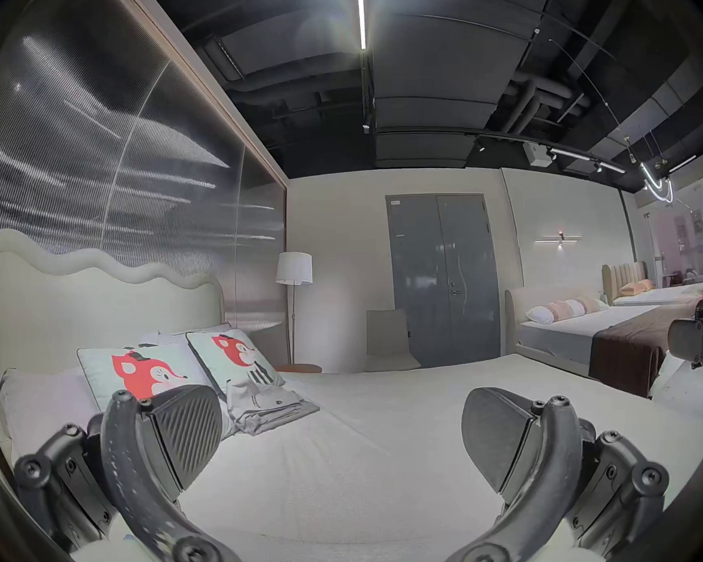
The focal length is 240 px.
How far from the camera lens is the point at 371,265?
2949 mm

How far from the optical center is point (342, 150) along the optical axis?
10.327 feet

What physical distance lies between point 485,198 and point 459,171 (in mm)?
532

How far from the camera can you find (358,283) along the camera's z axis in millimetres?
2937

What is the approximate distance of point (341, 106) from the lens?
2777 millimetres

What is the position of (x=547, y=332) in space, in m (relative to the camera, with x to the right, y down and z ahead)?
(2.037, 0.538, 1.879)

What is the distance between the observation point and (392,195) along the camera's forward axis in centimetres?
301.5

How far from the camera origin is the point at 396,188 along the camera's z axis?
9.891 feet

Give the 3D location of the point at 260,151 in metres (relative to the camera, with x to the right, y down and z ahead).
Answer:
(-0.992, -1.430, 2.220)

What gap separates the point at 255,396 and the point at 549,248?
3.94m

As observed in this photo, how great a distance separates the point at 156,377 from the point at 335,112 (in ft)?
12.19

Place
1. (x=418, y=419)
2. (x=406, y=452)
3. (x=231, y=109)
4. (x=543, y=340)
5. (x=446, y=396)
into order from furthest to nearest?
1. (x=543, y=340)
2. (x=231, y=109)
3. (x=446, y=396)
4. (x=418, y=419)
5. (x=406, y=452)

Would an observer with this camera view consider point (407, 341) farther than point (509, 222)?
No

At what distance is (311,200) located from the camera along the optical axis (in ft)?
10.21

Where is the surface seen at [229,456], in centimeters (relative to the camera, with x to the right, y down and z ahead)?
(-33.3, 49.0, 47.9)

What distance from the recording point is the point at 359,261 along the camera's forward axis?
2.96 meters

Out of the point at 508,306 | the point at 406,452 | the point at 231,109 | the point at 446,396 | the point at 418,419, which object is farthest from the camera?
the point at 508,306

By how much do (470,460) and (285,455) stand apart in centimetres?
48.9

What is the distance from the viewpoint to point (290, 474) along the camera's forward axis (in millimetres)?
439

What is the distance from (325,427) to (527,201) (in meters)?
3.85

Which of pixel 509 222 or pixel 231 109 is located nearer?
pixel 231 109

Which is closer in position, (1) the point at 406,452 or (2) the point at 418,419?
(1) the point at 406,452

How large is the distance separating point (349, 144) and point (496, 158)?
232.8 centimetres
